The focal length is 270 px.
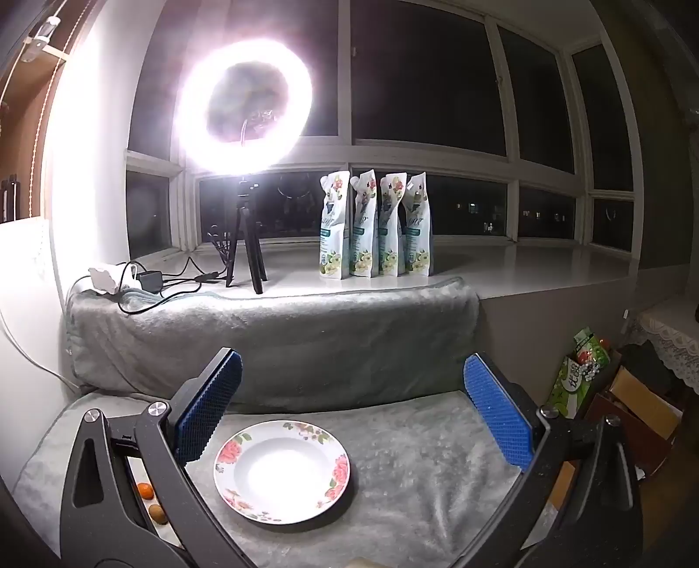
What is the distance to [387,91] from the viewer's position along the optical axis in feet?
3.429

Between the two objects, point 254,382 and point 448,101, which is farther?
point 448,101

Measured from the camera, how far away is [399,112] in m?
1.078

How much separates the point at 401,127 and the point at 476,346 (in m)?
1.043

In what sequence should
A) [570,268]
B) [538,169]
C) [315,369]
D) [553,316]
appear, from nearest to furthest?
1. [315,369]
2. [553,316]
3. [570,268]
4. [538,169]

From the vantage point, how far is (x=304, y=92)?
38.1cm

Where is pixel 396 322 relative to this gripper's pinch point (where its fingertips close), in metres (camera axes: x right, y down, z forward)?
(0.069, 0.036, 0.286)

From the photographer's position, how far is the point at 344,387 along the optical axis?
1.409 ft

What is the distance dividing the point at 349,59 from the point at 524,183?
1.117 metres

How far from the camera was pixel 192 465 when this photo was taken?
270mm

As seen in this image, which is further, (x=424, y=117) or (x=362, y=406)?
(x=424, y=117)

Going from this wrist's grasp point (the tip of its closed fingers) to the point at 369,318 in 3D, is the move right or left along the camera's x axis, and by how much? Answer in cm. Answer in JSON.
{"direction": "right", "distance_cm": 2.7}

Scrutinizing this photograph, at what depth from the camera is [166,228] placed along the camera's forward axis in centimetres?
95.7

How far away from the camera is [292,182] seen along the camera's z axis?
1.121m

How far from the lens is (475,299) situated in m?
0.426

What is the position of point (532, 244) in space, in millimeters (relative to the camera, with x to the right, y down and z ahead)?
(1047, -183, 1291)

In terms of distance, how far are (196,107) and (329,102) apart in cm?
79.4

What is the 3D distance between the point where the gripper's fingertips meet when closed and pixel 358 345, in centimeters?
29.5

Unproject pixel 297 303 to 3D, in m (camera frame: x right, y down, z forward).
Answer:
(-0.082, 0.041, 0.403)

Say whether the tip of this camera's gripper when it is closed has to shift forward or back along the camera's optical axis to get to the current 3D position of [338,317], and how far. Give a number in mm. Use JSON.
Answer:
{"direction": "forward", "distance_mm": 272}

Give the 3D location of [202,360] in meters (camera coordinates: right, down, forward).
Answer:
(-0.240, 0.136, 0.370)

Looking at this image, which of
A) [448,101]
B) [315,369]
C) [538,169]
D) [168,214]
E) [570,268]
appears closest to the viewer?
[315,369]

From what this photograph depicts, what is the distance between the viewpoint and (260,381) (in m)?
0.397

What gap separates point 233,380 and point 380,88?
52.21 inches

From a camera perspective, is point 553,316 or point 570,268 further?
point 570,268

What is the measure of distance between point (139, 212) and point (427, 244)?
0.987 meters

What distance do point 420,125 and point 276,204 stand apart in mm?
773
